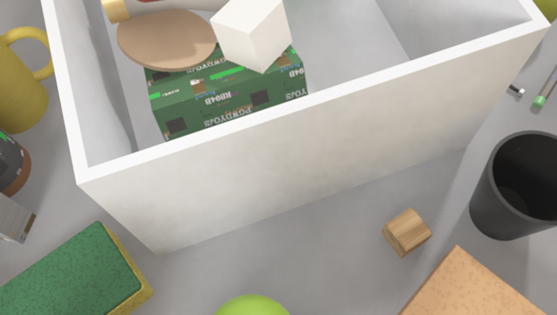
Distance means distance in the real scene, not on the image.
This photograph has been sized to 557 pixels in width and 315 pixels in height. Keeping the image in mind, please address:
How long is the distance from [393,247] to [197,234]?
16.7 cm

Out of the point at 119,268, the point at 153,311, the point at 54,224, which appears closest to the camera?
the point at 119,268

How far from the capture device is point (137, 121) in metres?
0.48

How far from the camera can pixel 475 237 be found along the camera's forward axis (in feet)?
1.38

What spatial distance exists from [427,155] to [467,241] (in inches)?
3.21

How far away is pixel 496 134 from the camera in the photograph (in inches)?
18.19

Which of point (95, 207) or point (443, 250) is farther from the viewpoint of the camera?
point (95, 207)

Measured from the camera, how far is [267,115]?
28.6 centimetres

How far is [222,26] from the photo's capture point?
1.241 feet

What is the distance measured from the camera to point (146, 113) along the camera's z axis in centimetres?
48.5

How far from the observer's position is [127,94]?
49.6 cm

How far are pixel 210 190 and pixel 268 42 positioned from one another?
12.8cm

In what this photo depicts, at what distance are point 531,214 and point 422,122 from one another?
0.465 ft

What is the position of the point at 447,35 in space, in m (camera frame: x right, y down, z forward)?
(0.142, -0.103, 0.412)

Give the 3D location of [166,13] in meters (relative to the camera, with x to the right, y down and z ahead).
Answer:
(-0.102, -0.131, 0.446)

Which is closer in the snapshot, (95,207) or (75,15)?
(75,15)

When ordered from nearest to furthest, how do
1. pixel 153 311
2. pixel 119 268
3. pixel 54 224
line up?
1. pixel 119 268
2. pixel 153 311
3. pixel 54 224

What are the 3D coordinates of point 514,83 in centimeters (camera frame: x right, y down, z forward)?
(23.4, -7.3, 48.5)

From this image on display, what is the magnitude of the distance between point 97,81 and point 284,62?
0.15m

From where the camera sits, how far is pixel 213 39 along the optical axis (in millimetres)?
437

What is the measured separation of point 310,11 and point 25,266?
37.5cm

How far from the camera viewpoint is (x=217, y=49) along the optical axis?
435 millimetres
